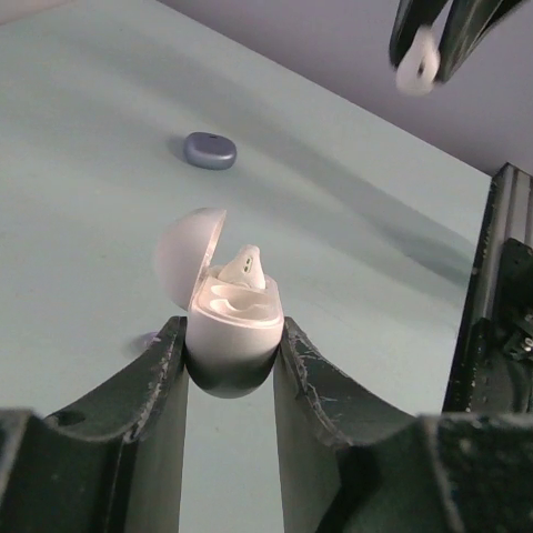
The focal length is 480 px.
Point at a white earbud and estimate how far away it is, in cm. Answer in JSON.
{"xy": [415, 72], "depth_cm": 17.6}
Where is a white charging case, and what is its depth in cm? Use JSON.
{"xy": [235, 311], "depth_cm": 11.5}
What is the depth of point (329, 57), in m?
0.813
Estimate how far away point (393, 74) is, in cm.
78.4
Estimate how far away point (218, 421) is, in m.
0.379
